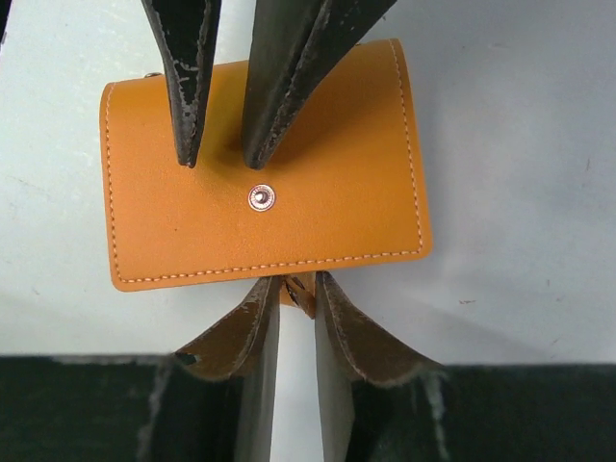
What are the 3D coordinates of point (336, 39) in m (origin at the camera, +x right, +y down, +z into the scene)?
(0.006, -0.039, 0.084)

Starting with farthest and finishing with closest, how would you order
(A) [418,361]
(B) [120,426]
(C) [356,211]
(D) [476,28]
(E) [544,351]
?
1. (E) [544,351]
2. (D) [476,28]
3. (C) [356,211]
4. (A) [418,361]
5. (B) [120,426]

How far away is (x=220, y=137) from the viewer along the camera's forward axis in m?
0.134

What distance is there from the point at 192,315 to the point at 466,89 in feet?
0.464

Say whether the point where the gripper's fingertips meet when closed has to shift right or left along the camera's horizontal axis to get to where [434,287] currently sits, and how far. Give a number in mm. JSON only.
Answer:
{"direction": "right", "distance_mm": 56}

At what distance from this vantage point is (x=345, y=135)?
0.132 metres

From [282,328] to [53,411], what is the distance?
14.8 centimetres

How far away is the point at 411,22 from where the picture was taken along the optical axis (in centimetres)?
15.3

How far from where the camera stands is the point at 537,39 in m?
0.153

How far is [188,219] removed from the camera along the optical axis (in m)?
0.135

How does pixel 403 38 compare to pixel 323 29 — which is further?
pixel 403 38

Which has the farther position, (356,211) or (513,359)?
(513,359)

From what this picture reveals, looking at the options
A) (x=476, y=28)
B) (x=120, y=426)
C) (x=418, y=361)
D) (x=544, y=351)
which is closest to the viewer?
(x=120, y=426)

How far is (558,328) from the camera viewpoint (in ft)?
0.569

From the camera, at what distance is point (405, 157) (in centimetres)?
13.1

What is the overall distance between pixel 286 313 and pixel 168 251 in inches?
2.38

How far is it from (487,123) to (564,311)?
84 millimetres

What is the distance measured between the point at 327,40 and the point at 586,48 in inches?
4.91

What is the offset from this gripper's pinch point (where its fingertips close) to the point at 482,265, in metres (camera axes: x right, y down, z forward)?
(0.075, -0.003, 0.020)

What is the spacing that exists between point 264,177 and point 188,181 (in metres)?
0.025

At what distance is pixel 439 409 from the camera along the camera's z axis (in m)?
0.031

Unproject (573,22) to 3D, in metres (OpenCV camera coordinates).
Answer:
(0.097, -0.076, 0.152)

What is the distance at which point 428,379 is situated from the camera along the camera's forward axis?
32mm

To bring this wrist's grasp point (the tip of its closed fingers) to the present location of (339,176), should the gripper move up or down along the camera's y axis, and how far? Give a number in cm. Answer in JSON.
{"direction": "up", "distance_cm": 3.4}

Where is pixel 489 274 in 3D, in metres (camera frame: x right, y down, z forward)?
(0.074, 0.018, 0.170)

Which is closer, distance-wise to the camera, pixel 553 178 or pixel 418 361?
pixel 418 361

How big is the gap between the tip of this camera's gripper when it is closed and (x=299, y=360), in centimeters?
4.8
